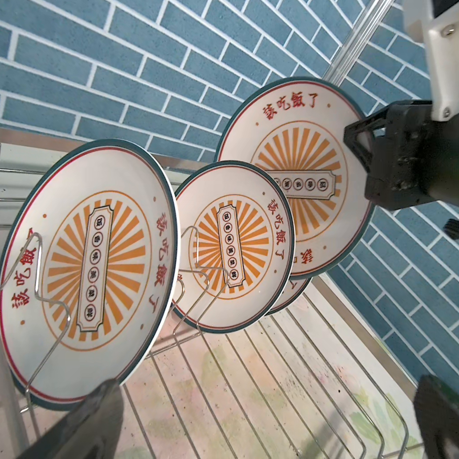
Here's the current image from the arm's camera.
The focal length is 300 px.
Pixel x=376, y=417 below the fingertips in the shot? yes
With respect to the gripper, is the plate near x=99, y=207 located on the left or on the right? left
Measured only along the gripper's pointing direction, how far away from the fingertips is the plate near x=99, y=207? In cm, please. roughly 16.1 centimeters
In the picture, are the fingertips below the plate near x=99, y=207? yes
